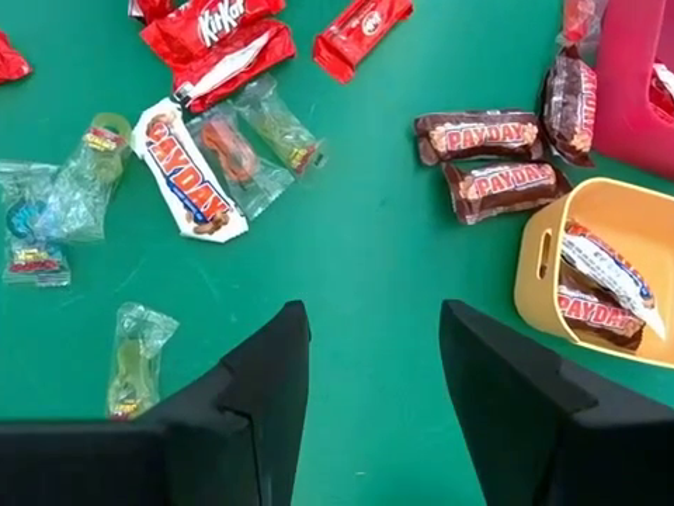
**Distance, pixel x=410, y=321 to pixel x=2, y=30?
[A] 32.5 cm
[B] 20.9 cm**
A

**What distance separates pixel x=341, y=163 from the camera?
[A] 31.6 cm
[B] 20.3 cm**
A

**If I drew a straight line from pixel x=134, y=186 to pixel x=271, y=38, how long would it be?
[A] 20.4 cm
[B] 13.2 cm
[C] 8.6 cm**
B

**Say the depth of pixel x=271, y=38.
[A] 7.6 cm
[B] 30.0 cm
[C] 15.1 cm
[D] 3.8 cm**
B

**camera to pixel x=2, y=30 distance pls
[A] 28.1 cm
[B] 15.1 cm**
A

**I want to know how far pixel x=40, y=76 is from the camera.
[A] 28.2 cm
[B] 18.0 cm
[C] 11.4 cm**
A

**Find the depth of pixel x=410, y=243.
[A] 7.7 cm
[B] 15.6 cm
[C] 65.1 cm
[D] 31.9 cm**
D

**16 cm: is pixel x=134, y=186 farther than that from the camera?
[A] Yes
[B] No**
A

